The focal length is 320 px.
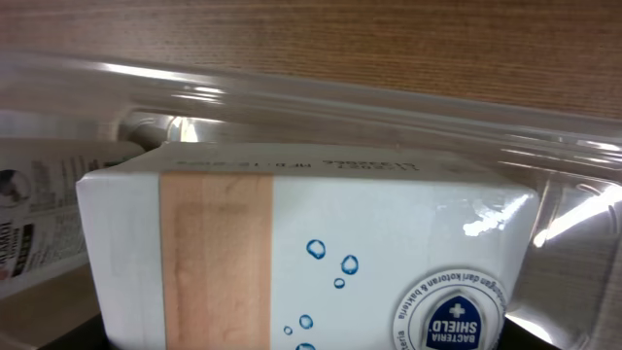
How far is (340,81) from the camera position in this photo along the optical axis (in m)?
0.174

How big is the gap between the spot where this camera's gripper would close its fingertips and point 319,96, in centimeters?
11.2

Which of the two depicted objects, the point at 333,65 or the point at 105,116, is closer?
the point at 333,65

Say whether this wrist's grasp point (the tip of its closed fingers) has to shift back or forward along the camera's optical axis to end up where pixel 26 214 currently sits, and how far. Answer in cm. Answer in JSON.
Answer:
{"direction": "forward", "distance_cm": 2.3}

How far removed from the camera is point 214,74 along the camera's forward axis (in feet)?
0.604

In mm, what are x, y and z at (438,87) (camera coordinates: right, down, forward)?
(69, -46, 166)

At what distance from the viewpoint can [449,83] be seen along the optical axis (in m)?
0.165

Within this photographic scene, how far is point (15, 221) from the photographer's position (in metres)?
0.114

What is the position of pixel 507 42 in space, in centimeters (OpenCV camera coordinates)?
(10.2, -6.7, 15.9)

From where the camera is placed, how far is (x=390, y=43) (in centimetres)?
16.8

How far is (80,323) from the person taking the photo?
209 millimetres

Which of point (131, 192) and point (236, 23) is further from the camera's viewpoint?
point (236, 23)

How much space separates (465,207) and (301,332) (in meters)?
0.036

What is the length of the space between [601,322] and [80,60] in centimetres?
33.5

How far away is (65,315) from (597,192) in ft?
1.064

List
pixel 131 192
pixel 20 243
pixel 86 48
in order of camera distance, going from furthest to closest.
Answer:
pixel 86 48, pixel 20 243, pixel 131 192

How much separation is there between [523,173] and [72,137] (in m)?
0.270

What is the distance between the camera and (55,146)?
136 millimetres

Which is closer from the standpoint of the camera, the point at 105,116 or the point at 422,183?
the point at 422,183

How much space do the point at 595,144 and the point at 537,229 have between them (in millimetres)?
51

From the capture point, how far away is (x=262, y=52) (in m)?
0.179

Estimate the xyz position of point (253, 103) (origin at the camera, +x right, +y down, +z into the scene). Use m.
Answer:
(-0.031, -0.040, 0.181)

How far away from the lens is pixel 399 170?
0.207 ft

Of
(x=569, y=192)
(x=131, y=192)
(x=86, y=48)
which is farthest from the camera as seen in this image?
(x=86, y=48)

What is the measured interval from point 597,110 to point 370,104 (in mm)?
111

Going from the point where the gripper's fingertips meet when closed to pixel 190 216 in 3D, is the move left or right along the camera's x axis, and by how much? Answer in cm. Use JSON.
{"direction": "left", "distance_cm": 1.9}

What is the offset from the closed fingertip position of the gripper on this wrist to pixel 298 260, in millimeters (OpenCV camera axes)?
(-1, -20, -41)
